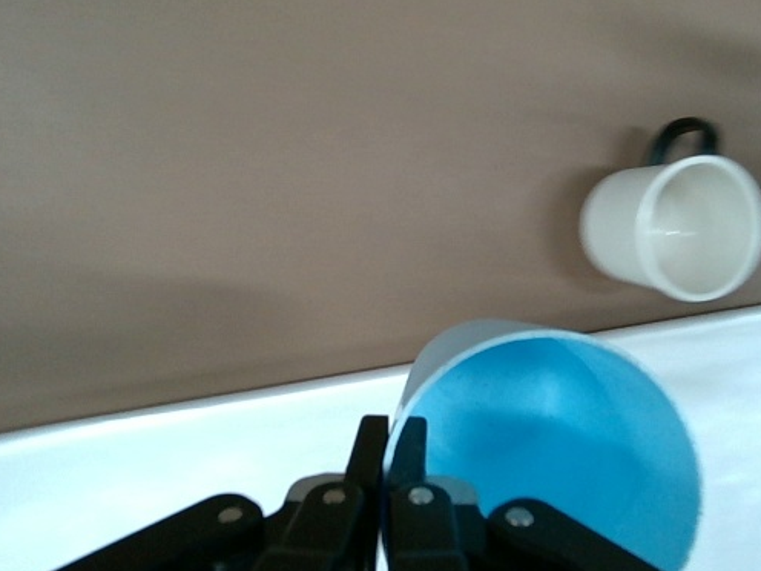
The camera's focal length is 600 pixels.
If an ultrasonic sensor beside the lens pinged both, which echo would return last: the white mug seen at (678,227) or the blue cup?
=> The white mug
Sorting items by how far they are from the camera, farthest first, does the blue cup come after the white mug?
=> Yes
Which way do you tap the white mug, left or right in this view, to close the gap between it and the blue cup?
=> Left
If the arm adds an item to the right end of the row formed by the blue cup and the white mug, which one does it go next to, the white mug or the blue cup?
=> The white mug
